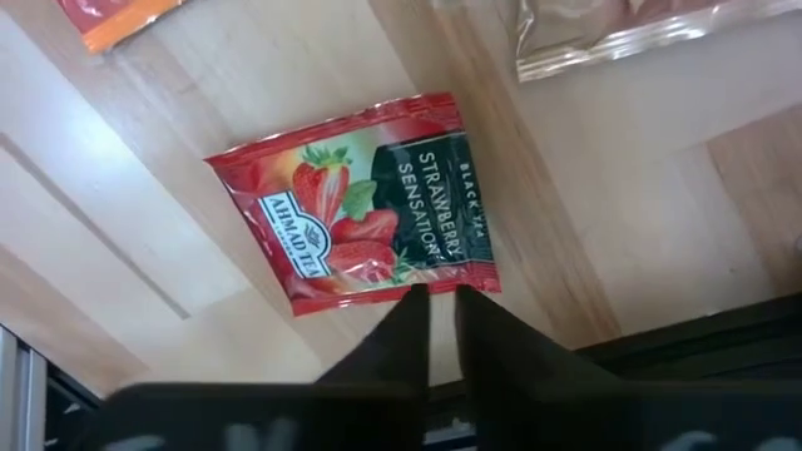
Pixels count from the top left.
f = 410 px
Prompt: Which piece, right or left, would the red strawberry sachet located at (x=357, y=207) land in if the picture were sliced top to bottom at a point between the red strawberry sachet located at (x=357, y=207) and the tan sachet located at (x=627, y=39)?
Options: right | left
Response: left

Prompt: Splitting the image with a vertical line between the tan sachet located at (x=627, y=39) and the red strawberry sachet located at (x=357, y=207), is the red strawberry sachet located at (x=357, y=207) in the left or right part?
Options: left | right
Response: left

